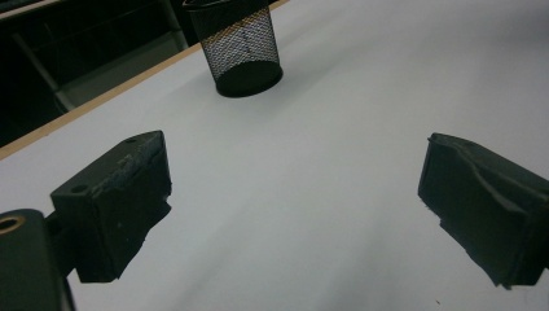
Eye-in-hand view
How much distance separates the camera from the spot at pixel (140, 64) (cm)? Roughly is fine. Use a full sentence.
Answer: In camera coordinates, the spot at pixel (140, 64) has a depth of 164 cm.
How much distance separates the camera from the spot at pixel (89, 179) (cm)? Roughly is fine. Use a full sentence.
Answer: Relative to the camera, the spot at pixel (89, 179) sits at a depth of 7 cm.
Estimate the camera's range to the spot at pixel (289, 110). [cm] Roughly is fine. Use a full sentence.
Answer: From the look of it, the spot at pixel (289, 110) is 28 cm from the camera.
Tell me how far into the scene the spot at pixel (97, 27) sits, measured from the camera. [cm] Roughly is fine. Use a full sentence.
Answer: Relative to the camera, the spot at pixel (97, 27) sits at a depth of 146 cm.
